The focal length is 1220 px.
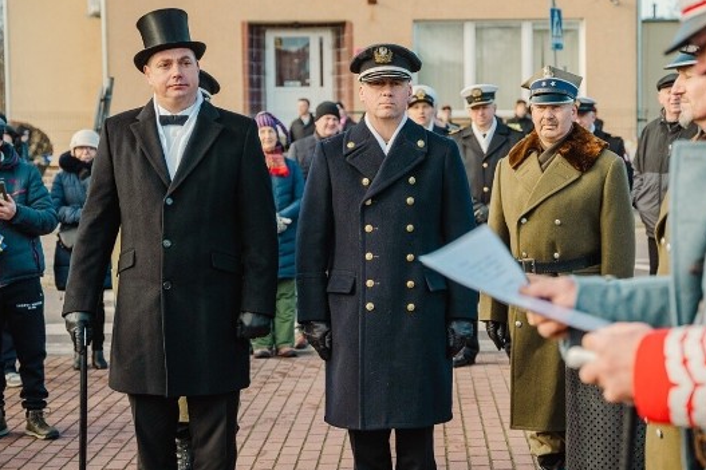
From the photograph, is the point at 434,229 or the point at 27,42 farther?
the point at 27,42

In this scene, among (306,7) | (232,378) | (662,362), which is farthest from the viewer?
(306,7)

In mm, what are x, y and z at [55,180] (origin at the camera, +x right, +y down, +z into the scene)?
(-2687, -497, 11184)

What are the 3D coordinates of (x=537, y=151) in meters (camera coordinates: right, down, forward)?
(1.00, -0.45, 6.58)

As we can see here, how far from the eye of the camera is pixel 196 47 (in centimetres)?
583

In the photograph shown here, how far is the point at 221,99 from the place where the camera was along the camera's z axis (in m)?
23.7

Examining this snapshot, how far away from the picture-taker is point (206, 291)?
5.56m

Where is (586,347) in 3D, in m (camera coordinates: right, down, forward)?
(0.47, 0.22, 2.41)

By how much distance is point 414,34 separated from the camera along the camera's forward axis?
23650 mm

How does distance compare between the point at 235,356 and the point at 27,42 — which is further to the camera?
the point at 27,42

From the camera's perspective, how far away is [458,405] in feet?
30.2

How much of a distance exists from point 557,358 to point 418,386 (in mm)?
1059

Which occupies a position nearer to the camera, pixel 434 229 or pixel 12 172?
pixel 434 229

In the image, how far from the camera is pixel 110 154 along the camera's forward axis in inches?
225

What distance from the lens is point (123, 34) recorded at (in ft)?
78.5

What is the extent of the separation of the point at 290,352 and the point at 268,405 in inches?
84.7

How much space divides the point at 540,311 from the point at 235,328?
3234 millimetres

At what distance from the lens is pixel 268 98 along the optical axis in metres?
24.2

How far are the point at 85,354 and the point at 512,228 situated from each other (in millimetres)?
2349

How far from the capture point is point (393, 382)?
5578 mm

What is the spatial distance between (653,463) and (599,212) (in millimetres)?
2215

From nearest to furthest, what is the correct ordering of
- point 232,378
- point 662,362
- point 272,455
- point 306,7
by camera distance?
point 662,362, point 232,378, point 272,455, point 306,7

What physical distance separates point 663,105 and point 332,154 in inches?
131
